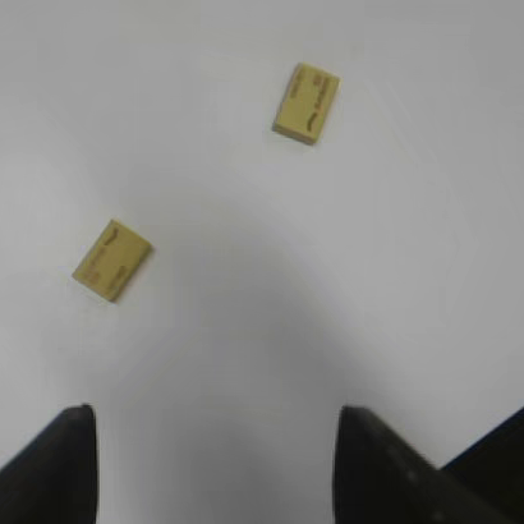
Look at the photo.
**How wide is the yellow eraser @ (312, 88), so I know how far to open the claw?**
2.2 cm.

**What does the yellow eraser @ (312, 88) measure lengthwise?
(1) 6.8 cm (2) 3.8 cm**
(2)

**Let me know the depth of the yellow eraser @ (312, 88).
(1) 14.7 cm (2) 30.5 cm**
(2)

